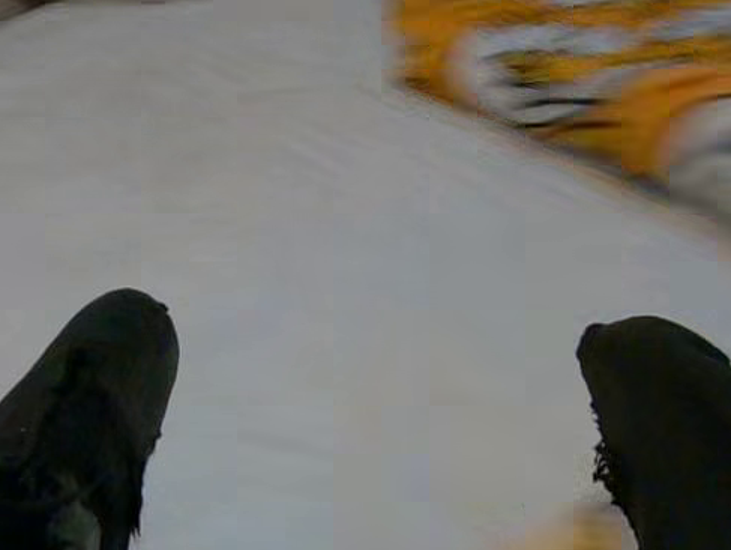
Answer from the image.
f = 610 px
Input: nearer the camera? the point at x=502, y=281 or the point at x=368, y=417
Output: The point at x=368, y=417.
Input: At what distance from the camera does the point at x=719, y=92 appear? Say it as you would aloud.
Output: Forty-one centimetres.
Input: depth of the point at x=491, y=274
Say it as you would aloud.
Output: Thirty-nine centimetres.
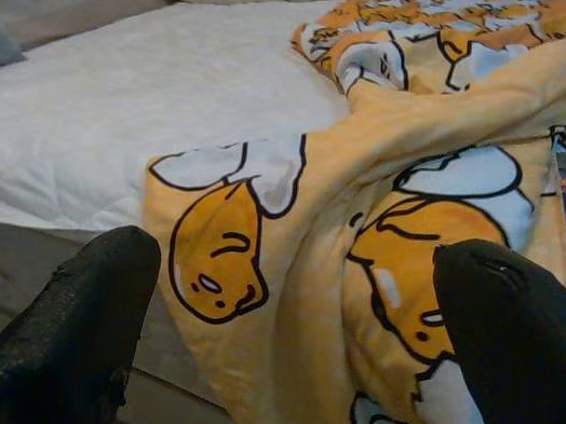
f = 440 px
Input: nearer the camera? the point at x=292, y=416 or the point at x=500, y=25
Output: The point at x=292, y=416.
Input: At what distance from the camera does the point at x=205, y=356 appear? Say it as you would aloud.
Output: Forty-two centimetres.
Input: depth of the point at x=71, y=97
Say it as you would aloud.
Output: Seventy-seven centimetres.
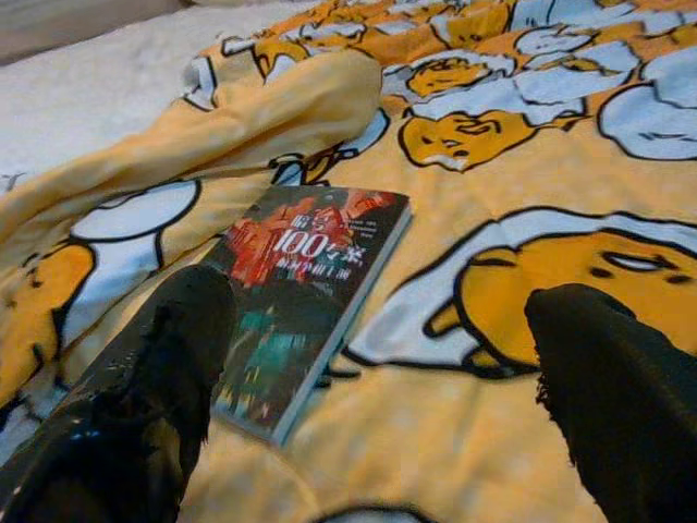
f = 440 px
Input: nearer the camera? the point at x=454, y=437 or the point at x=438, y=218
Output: The point at x=454, y=437.
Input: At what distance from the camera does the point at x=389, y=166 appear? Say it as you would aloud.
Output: Forty centimetres.
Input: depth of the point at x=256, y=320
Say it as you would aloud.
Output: Twenty-eight centimetres.
